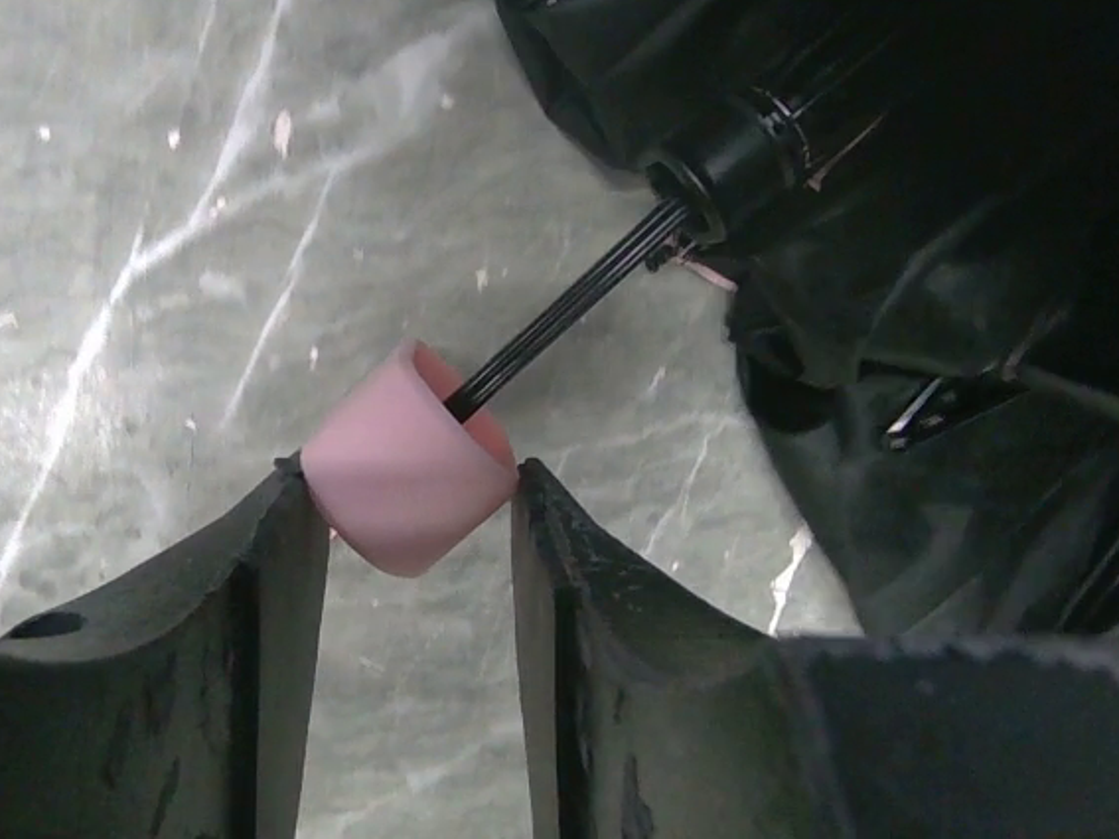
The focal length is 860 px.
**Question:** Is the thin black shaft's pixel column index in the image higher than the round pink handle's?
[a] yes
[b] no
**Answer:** [a]

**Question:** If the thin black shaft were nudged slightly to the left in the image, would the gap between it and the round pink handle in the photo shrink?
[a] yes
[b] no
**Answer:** [a]

